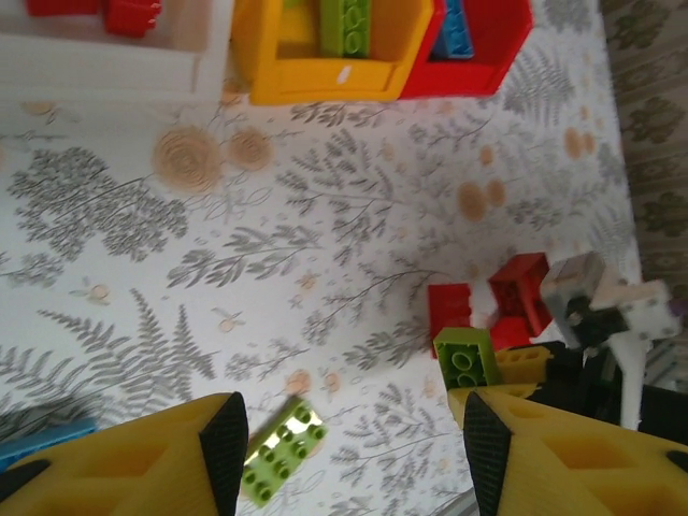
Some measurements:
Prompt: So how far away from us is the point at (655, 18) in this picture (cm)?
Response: 59.1 cm.

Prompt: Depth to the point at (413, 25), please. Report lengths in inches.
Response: 10.9 in.

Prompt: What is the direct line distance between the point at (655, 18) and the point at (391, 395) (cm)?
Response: 65.6 cm.

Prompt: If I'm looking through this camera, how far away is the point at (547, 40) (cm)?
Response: 50.0 cm.

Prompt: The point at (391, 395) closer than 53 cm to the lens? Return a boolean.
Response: True

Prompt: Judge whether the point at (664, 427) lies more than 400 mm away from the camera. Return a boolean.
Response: False

